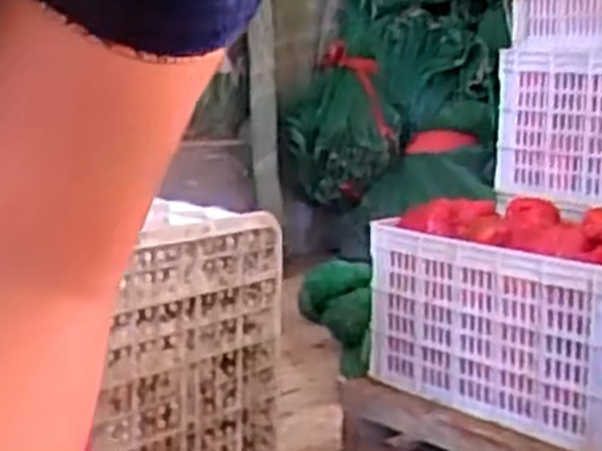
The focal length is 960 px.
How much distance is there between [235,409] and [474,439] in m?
0.386

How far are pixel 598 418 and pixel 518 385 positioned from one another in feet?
0.495

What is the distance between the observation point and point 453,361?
5.378 ft

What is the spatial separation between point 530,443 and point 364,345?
0.477m

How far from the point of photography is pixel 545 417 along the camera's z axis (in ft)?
4.858

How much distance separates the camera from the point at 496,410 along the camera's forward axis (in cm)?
156.5

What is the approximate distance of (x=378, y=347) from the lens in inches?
70.57

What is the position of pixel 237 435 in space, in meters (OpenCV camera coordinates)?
(-0.090, 0.300, 1.368)

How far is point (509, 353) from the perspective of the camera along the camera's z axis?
1551 millimetres

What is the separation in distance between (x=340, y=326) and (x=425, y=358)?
9.81 inches

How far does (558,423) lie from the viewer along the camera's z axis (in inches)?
57.48

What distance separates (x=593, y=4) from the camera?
1.910m

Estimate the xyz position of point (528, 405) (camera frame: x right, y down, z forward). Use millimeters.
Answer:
(359, 284, 1511)

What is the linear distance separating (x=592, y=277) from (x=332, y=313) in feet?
1.891

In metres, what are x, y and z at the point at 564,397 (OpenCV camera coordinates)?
(0.403, 0.263, 1.462)

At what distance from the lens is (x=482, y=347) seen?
1597 millimetres

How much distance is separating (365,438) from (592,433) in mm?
480

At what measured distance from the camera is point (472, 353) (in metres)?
1.614
